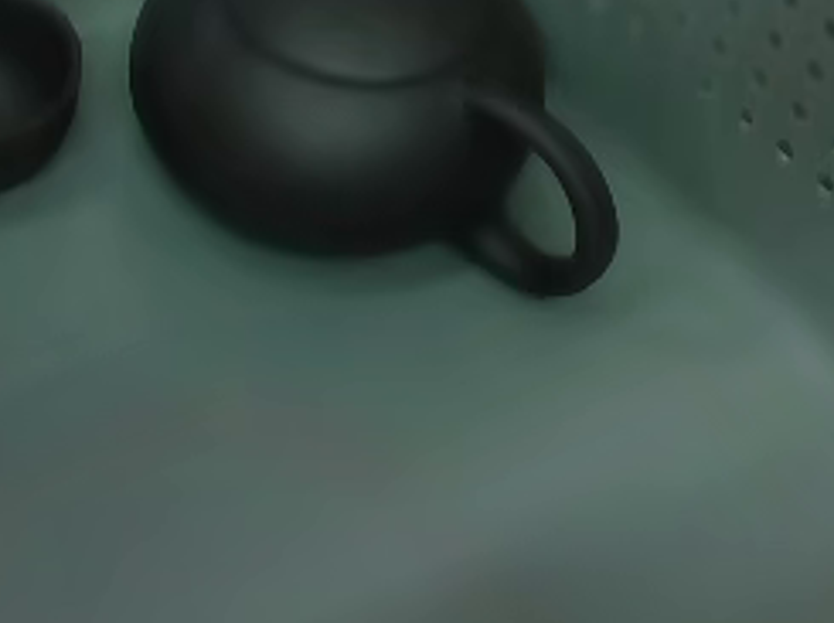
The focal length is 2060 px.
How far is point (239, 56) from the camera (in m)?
0.387
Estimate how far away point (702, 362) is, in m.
0.391
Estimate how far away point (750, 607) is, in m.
0.353
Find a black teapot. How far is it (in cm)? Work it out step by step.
Location: (338, 66)
Edges: (138, 34), (543, 110)
Span in pixels = √((543 - 138)² + (110 - 34)²) = 412 px
True span ≈ 8.1 cm
Depth = focal length · true span / span in pixels = 2060 · 8.1 / 412 = 40.5 cm
